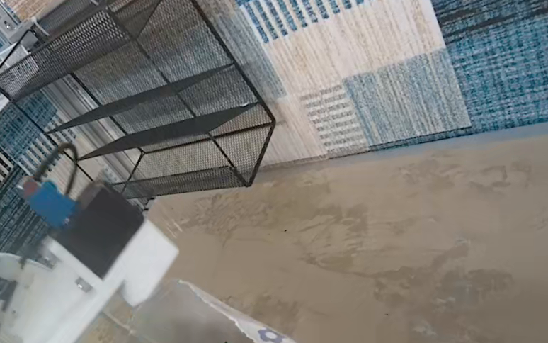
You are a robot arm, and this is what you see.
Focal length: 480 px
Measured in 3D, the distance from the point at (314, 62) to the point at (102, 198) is 55.1cm.
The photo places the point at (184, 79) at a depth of 72.4cm.
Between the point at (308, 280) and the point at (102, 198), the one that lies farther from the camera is the point at (308, 280).
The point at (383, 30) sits 64.3cm from the camera.
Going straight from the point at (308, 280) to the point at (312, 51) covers 28.7cm.
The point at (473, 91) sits 66.1cm from the camera.
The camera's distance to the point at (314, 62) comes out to 70.1cm.
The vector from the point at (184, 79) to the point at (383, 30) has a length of 27.5cm.
